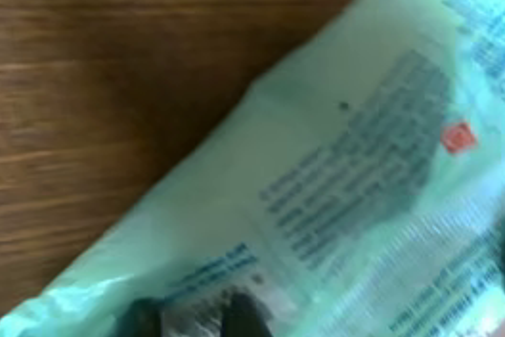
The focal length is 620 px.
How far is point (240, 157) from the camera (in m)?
0.10
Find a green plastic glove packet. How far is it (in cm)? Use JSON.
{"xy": [431, 121], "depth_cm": 10.4}
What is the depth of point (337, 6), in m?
0.13
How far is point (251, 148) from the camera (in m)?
0.10
